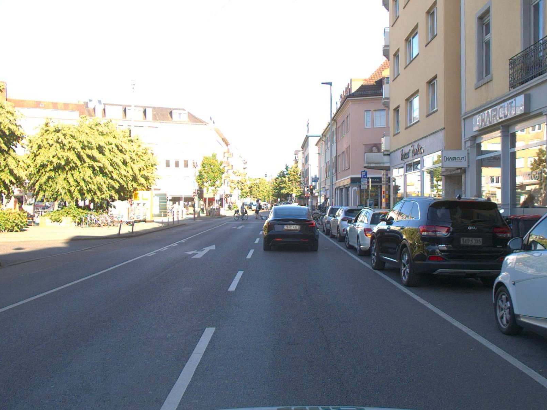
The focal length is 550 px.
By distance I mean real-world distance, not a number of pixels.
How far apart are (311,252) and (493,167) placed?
7683 mm

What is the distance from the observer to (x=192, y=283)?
10868 millimetres

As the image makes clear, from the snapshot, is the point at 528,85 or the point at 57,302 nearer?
the point at 57,302

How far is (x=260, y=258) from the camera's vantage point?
15.9 metres

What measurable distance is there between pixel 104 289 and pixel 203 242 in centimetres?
1225

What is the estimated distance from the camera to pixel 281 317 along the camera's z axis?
24.4ft

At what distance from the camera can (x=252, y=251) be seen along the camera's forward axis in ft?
58.6

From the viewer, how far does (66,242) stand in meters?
24.9

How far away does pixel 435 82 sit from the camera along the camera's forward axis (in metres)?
24.9

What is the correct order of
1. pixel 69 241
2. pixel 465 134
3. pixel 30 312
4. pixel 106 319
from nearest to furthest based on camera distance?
pixel 106 319 < pixel 30 312 < pixel 465 134 < pixel 69 241

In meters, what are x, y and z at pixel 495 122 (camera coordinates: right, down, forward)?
(6.95, -2.46, 17.06)

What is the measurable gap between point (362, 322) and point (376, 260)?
6.33 metres

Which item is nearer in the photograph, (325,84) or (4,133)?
(4,133)

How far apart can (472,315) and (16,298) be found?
7.42 metres

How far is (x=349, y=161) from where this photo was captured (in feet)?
178

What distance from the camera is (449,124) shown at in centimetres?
2277

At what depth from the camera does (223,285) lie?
10.5 m

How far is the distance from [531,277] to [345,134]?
171 ft

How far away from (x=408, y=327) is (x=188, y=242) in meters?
16.7

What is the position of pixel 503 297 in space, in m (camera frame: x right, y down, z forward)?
(2.83, 1.08, 6.73)

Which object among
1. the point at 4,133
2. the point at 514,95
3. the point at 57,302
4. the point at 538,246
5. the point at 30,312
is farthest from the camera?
the point at 4,133

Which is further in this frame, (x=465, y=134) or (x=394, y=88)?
(x=394, y=88)

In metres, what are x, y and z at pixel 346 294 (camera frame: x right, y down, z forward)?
(1.28, 1.48, 9.56)
